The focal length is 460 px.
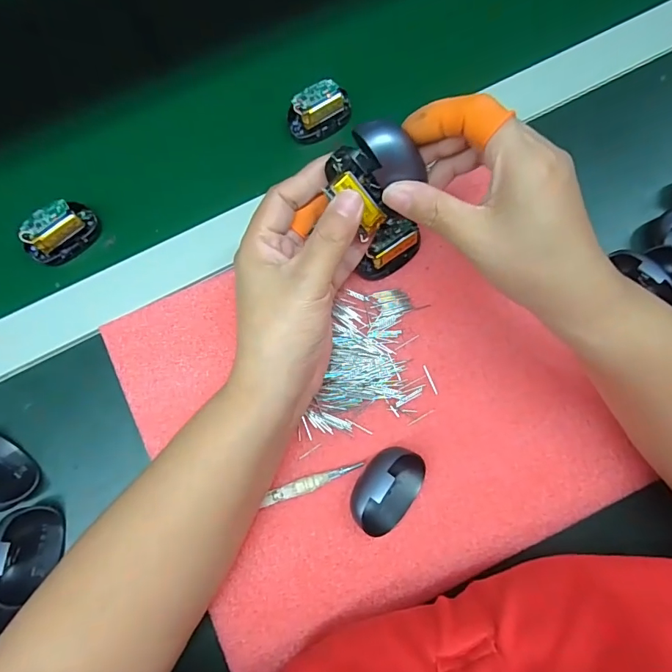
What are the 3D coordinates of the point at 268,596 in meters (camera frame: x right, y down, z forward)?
(-0.044, 0.171, 0.298)

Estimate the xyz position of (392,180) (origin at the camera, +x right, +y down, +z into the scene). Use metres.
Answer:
(0.031, -0.086, 0.252)

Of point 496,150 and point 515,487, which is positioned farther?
point 515,487

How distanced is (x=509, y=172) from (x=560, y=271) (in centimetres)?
5.5

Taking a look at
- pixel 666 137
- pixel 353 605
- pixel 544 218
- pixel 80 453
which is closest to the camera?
pixel 544 218

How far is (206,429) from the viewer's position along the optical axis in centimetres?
24.8

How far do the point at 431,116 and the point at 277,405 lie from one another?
17.4cm

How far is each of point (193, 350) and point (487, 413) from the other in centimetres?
21.4

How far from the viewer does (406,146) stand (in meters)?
0.25

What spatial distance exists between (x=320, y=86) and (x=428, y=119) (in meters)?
0.15

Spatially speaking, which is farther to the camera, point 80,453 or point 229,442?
point 80,453

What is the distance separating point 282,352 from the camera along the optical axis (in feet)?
0.80

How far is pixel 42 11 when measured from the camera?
0.48m

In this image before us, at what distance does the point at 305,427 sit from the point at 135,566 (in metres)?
0.13

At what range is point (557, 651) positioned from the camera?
0.20m

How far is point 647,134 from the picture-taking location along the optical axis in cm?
39.1

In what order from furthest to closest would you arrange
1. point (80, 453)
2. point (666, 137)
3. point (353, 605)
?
point (666, 137) > point (80, 453) > point (353, 605)

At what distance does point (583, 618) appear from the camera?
201 mm

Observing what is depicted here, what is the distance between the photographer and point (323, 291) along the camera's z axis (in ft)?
0.81

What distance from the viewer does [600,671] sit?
7.12 inches

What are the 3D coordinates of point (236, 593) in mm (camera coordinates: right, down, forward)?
(-65, 169, 298)

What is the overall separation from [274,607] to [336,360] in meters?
0.17

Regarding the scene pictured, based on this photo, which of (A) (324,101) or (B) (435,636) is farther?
(A) (324,101)
